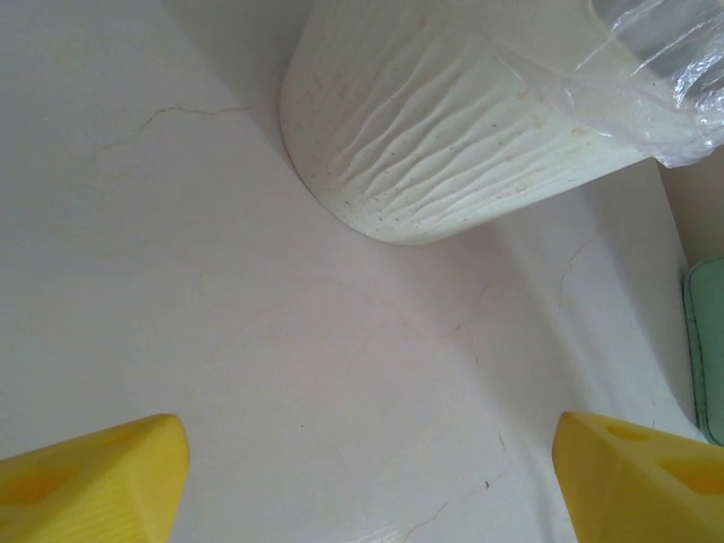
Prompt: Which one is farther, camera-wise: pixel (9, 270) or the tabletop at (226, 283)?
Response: That would be the tabletop at (226, 283).

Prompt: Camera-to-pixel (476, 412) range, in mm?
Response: 392mm from the camera.

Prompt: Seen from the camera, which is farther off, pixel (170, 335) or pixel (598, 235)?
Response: It would be pixel (598, 235).

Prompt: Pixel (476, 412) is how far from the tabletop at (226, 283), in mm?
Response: About 241mm apart.

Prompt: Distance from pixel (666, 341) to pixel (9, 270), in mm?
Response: Somewhere around 677mm.

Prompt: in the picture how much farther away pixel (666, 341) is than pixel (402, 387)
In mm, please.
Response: Pixel (666, 341) is 202mm farther back.

